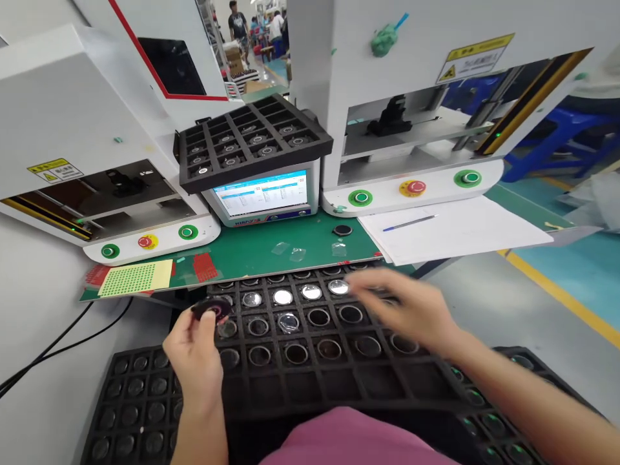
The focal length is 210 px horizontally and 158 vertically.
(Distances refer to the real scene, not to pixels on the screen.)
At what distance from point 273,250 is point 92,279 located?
568 mm

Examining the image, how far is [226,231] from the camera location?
0.605 m

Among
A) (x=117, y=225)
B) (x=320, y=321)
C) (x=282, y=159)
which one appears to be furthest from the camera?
(x=117, y=225)

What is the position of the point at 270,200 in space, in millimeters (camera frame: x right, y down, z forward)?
(-100, -111, 524)

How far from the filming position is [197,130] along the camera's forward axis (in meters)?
0.516

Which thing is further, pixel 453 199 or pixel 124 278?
pixel 453 199

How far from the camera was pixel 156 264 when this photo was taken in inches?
20.22

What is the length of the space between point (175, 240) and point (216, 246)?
0.119 m

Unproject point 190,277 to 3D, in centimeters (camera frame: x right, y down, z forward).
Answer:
(-31.3, 16.1, 48.6)

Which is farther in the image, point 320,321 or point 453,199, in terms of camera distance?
point 453,199

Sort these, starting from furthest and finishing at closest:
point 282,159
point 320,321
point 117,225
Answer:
point 117,225
point 320,321
point 282,159

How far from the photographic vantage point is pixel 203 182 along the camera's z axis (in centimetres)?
37.5

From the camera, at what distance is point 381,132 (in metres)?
0.594

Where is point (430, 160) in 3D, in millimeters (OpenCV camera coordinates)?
(291, -246, 643)

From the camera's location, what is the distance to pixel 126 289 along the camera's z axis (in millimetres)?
453

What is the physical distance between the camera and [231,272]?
1.627ft

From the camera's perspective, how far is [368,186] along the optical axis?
595 millimetres

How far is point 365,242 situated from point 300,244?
0.505 feet

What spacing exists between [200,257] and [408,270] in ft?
2.991

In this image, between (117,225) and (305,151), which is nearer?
(305,151)

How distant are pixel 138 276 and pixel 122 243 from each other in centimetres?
14.2

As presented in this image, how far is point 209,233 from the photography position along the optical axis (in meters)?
0.539

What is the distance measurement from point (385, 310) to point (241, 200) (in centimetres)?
41.1
